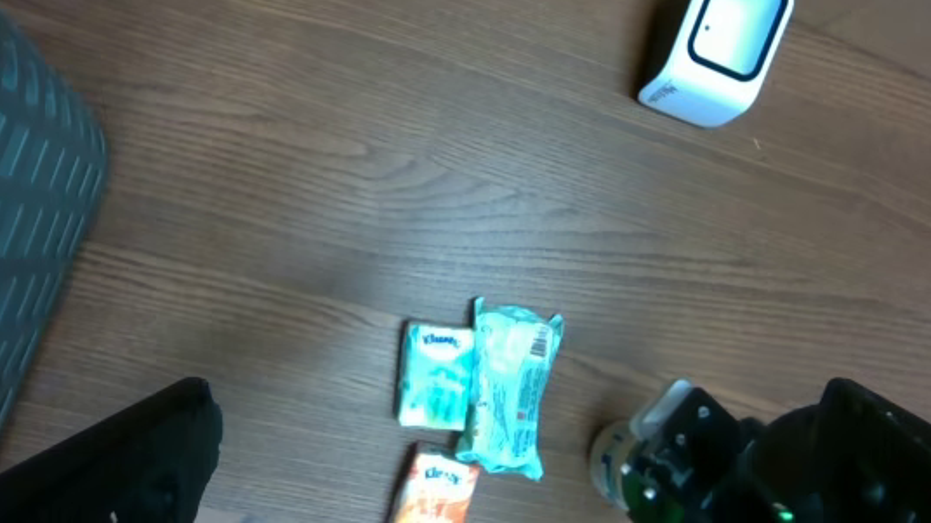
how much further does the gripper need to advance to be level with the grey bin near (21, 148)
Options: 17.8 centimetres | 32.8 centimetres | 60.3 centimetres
17.8 centimetres
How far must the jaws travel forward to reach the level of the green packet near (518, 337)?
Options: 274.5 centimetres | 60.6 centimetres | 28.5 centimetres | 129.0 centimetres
28.5 centimetres
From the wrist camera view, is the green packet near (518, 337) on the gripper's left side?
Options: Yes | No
No
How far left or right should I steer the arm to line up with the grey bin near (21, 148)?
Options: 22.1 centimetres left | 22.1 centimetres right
22.1 centimetres left
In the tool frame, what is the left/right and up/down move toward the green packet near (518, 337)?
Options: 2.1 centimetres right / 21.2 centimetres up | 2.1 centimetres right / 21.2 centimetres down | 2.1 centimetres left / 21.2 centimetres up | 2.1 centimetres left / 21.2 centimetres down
2.1 centimetres right / 21.2 centimetres down
